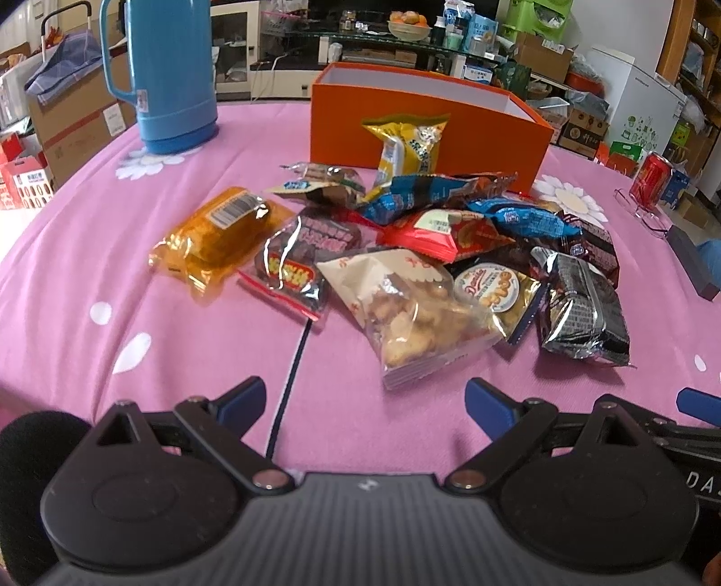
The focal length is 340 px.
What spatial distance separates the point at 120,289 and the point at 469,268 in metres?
0.30

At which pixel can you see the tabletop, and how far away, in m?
[90,280], 0.233 m

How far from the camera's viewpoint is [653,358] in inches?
9.62

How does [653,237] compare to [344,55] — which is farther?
[344,55]

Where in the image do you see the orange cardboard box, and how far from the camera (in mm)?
(481, 137), 346 mm

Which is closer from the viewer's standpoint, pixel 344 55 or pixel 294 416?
pixel 294 416

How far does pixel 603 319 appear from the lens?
20.5 centimetres

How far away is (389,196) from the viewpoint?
0.862 ft

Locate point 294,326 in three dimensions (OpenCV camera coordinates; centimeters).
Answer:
(-5.3, 1.8, 23.3)

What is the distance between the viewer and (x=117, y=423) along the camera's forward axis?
0.07 m

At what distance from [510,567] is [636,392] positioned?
0.28 meters

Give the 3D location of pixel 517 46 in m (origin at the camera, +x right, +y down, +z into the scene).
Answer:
(0.803, -1.393, 1.322)

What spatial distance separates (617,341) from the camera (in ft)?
0.67

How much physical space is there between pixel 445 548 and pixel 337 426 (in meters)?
0.15

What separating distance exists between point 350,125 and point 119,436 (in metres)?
0.36

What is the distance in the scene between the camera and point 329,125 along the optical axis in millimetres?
341

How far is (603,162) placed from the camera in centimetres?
146.0

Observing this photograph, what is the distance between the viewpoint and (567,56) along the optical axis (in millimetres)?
1222

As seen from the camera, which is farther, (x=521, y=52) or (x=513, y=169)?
(x=521, y=52)
